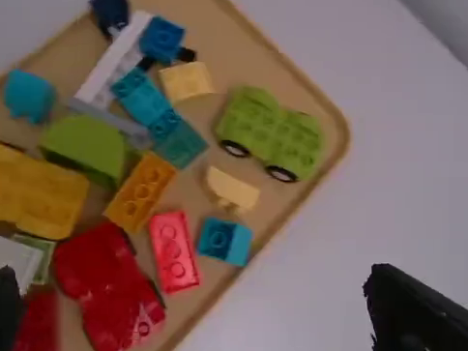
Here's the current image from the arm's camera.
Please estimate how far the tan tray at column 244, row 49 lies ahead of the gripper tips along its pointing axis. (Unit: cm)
31.4 cm more.
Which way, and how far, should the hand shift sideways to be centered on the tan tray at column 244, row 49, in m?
From here, 0.050 m right.
